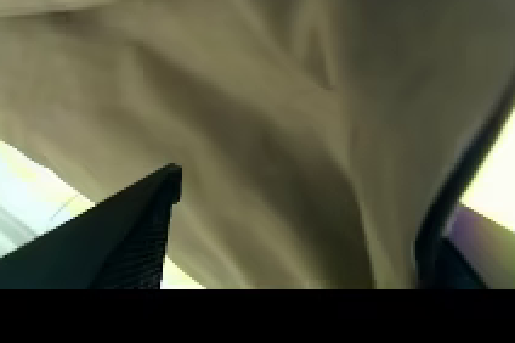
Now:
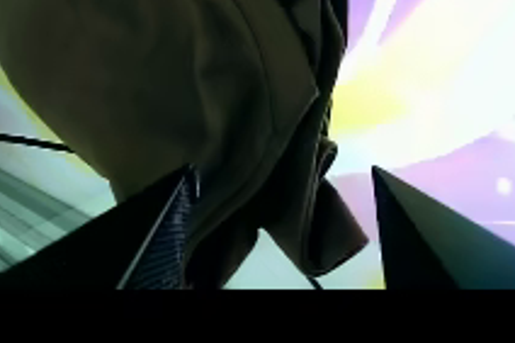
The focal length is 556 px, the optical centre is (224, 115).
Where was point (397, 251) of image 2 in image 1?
on the gripper
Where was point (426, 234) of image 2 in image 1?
on the gripper
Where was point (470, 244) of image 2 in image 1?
on the gripper
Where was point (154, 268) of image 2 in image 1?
on the gripper
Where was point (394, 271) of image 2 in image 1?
on the gripper
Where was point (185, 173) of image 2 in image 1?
on the gripper
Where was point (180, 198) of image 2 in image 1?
on the gripper
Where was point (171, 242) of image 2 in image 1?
on the gripper
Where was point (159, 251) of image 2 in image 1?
on the gripper
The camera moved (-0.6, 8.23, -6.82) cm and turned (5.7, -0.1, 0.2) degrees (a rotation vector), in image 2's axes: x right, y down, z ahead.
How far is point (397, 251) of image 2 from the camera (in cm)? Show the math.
Same point in image 1: it moves with the camera, so can't triangulate
Depth by eye ≈ 14.2 cm
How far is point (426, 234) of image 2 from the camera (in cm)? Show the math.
Same point in image 1: it moves with the camera, so can't triangulate
Depth by eye ≈ 12.3 cm
